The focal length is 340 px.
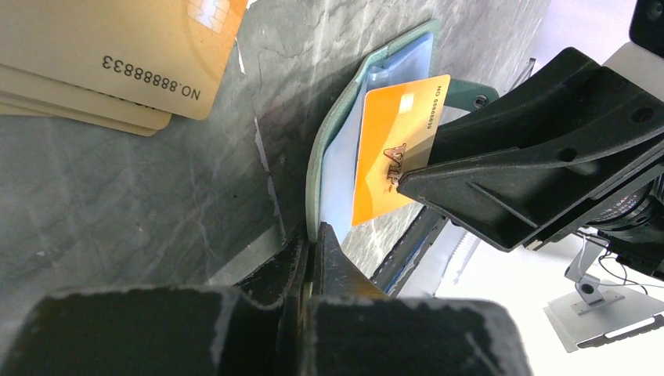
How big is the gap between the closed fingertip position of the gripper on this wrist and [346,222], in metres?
0.040

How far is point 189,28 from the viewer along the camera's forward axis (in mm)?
82

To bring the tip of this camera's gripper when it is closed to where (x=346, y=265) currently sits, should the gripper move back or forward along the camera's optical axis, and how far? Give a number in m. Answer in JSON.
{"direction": "back", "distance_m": 0.055}

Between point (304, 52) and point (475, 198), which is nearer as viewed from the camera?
point (304, 52)

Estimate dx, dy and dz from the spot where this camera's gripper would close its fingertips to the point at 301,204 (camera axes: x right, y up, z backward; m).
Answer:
(-0.009, 0.010, -0.016)

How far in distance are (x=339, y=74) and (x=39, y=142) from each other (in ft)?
0.353

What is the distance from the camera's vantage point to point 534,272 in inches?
36.69

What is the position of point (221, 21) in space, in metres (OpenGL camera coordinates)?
(-0.029, 0.044, -0.088)

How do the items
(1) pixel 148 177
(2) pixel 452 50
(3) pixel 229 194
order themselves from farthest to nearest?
(2) pixel 452 50, (3) pixel 229 194, (1) pixel 148 177

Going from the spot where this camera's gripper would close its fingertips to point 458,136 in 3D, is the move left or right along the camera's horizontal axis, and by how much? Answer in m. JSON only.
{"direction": "right", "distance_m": 0.080}

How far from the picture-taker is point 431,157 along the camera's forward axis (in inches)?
7.93

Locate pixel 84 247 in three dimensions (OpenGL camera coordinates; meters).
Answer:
(-0.064, -0.015, -0.086)

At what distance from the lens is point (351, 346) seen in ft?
0.100

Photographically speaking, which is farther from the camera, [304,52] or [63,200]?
[304,52]

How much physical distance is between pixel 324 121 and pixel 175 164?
0.063 m

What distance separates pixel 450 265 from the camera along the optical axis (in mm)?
845

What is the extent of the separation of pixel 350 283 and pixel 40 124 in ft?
0.244

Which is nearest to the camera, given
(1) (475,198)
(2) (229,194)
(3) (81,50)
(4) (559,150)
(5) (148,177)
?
(3) (81,50)

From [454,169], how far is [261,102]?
10.4 centimetres

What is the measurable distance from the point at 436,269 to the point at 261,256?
671mm

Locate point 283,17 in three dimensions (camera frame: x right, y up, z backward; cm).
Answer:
(-1.5, 5.6, -10.8)

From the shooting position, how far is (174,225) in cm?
10.7

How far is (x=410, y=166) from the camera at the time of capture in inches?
7.67

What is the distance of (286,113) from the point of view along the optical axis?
12.9cm

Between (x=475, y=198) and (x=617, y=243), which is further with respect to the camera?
(x=617, y=243)

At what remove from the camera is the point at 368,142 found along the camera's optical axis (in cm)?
16.7

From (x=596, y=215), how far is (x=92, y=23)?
8.95 inches
